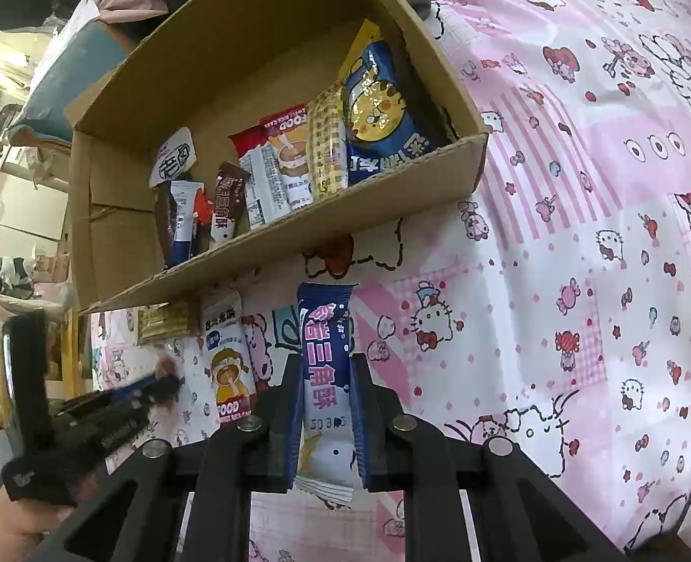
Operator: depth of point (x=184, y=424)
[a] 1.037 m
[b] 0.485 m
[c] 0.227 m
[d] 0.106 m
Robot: [c]
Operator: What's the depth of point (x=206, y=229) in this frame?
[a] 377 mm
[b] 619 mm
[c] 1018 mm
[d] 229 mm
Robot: [d]
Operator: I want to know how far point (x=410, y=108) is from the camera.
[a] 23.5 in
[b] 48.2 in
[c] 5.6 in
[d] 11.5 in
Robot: [c]
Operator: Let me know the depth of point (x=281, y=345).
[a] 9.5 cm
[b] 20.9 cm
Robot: [b]
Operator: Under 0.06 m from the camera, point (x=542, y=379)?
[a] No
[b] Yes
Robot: [a]
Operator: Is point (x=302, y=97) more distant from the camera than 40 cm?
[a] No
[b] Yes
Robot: [a]
